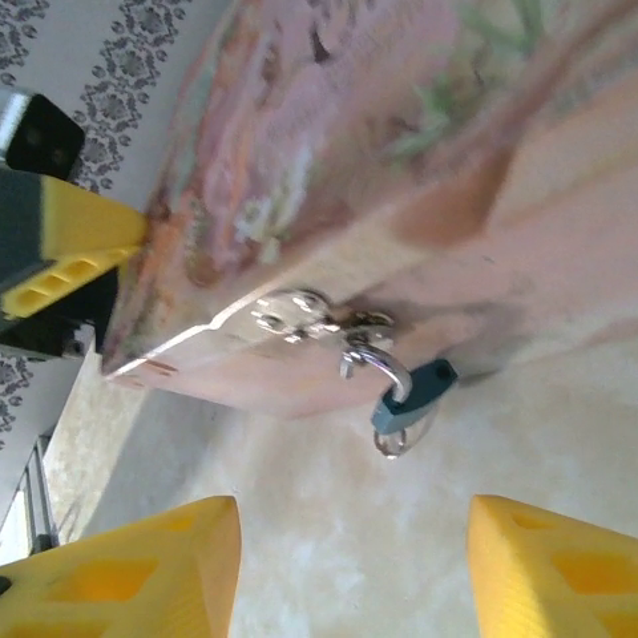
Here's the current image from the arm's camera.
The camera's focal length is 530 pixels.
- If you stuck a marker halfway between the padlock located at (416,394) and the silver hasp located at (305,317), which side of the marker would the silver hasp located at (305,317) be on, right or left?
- Left.
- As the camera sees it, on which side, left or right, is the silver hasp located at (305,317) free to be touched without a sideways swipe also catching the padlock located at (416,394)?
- Left.
